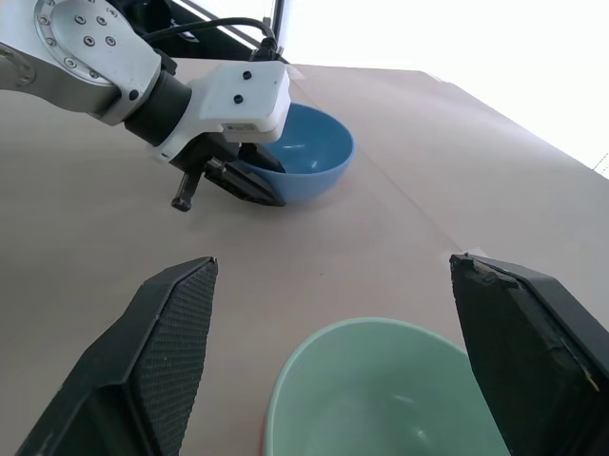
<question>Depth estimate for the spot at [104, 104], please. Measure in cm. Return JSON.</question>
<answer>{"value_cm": 22.8}</answer>
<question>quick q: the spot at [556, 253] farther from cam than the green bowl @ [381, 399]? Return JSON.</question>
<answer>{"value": true}</answer>
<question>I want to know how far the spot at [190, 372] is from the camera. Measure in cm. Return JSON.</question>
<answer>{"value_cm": 8.1}</answer>
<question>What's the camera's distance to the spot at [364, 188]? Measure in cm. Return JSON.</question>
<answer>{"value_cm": 42.3}</answer>
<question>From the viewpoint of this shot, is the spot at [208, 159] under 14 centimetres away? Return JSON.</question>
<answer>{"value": false}</answer>
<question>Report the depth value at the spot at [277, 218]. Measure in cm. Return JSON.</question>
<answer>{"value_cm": 34.9}</answer>
